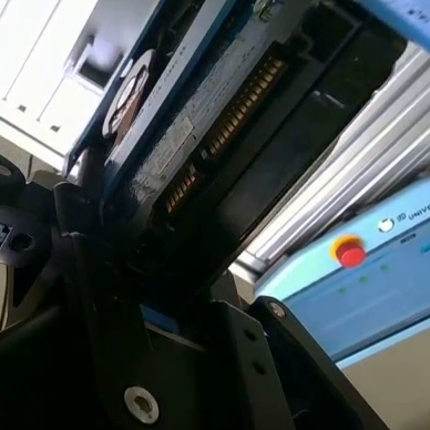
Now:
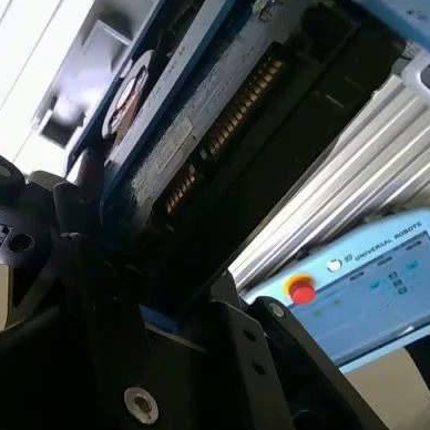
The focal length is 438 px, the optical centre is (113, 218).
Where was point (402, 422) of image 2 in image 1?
[416, 415]
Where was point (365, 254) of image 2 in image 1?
[419, 212]
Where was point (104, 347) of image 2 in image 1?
on the gripper
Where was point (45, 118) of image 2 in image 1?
[81, 59]
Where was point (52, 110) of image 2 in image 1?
[88, 50]
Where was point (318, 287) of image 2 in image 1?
[368, 249]
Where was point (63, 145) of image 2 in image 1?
[101, 87]
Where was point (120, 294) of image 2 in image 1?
on the gripper
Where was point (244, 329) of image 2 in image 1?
on the gripper
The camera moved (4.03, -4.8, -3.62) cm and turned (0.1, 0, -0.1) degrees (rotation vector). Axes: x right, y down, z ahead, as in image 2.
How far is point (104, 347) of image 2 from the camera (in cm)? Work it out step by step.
Same point in image 1: it moves with the camera, so can't triangulate
Depth ≈ 7.1 cm
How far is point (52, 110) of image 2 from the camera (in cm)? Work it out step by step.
Same point in image 1: (88, 50)
Lens distortion: small
With the camera's turn undone = (88, 50) rotated by (-0.1, 0, 0.1) degrees = (88, 51)
Parallax in y = 51 - 110 = -59 px
Pixels from centre = 51 - 218 = -167 px
Depth = (focal length · move down - pixels from centre · move ahead) / parallax = (438 · (-4.8) - (-167) · (-3.62)) / (-59) = (-2102.4 - 604.54) / (-59) = -2706.94 / (-59) = 45.9 cm
